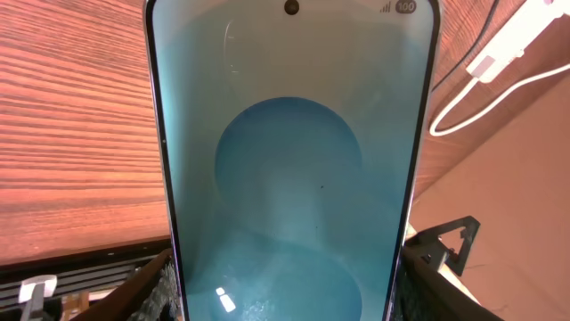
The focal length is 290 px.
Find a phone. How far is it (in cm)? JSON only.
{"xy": [291, 78], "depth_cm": 7.1}
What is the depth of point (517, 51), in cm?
37.6
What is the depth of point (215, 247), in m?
0.087
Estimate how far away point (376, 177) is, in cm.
8.0
